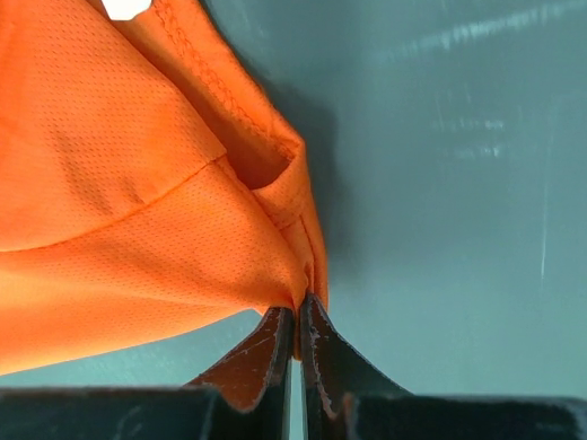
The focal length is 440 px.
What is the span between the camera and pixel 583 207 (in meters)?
0.13

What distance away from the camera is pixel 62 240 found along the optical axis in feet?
0.47

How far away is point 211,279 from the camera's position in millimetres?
143

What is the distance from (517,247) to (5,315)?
187 millimetres

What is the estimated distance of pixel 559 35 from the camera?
109mm

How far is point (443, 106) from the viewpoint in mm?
123

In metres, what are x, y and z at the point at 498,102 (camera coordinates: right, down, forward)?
(0.056, -0.032, 0.120)

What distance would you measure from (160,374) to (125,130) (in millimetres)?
126

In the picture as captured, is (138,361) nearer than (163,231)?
No

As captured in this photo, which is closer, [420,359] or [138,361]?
[420,359]

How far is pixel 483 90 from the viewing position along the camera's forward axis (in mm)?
119

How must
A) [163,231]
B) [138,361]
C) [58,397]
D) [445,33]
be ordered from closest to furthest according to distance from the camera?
[58,397], [445,33], [163,231], [138,361]

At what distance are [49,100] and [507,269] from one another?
15.3 centimetres

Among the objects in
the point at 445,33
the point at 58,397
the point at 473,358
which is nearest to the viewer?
the point at 58,397

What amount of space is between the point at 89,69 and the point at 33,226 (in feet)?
0.18

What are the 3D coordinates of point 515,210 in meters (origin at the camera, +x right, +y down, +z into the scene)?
(0.070, -0.003, 0.137)

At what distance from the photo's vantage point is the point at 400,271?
0.16 m

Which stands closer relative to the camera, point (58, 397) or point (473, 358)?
point (58, 397)

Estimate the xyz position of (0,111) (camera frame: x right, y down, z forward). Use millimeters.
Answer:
(-85, -32, 132)

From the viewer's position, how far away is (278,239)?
0.452ft

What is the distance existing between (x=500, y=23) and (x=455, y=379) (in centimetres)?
14.0

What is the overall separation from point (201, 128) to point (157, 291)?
56 mm

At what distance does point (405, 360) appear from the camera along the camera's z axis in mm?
181
